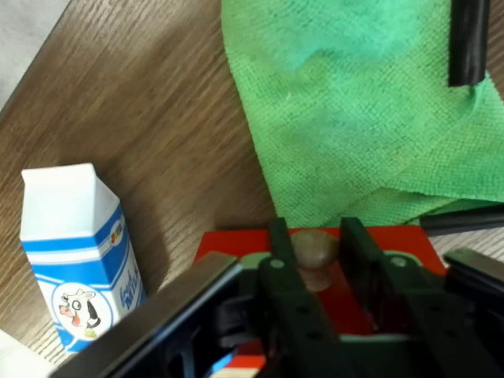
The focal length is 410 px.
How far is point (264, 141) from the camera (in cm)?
20.0
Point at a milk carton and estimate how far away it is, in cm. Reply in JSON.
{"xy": [74, 231], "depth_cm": 20.2}
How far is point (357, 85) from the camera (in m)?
0.182
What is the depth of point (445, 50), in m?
0.174
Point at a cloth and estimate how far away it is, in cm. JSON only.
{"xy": [387, 147], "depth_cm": 19.6}
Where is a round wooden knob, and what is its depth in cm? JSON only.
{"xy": [315, 245], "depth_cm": 17.5}
